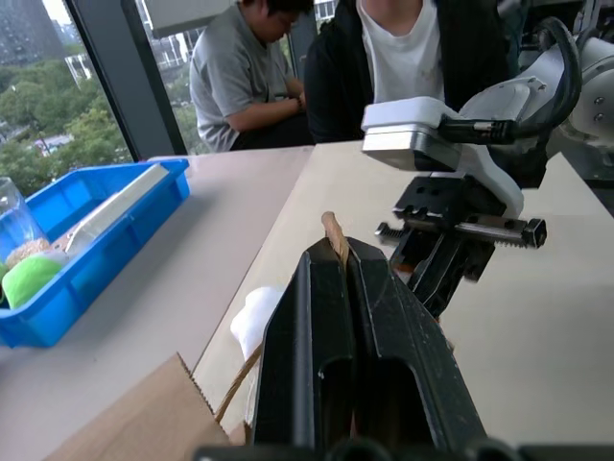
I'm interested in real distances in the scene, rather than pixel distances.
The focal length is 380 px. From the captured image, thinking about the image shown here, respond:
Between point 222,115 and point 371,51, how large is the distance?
1.824 feet

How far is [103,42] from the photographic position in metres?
1.071

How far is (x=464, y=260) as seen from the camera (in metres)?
0.207

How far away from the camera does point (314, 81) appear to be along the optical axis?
0.890 metres

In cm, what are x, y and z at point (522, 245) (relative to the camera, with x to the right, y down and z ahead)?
(10.6, 0.6, 17.8)

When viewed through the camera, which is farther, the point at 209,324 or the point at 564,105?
the point at 209,324

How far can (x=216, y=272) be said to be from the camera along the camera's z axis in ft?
1.425

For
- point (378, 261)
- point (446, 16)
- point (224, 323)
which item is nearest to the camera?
point (378, 261)

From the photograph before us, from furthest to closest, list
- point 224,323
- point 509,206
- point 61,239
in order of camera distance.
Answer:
point 61,239
point 224,323
point 509,206

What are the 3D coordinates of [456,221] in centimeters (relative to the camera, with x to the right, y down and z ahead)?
(8.3, -0.6, 19.9)

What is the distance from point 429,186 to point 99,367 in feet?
1.077

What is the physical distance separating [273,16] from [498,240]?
1.163m

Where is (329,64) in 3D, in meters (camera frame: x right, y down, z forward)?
(0.065, -0.392, 0.869)

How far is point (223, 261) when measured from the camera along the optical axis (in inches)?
17.72

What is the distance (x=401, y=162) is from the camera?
0.203 meters

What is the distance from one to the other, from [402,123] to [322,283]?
133 millimetres

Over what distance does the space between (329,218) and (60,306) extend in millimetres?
385

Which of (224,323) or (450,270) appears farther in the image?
(224,323)

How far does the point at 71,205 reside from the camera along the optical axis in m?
0.625

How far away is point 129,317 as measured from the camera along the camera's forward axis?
39.7cm

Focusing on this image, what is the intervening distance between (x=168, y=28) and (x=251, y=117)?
1.058 feet

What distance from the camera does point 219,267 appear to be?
1.446ft

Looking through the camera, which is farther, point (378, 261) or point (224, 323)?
point (224, 323)
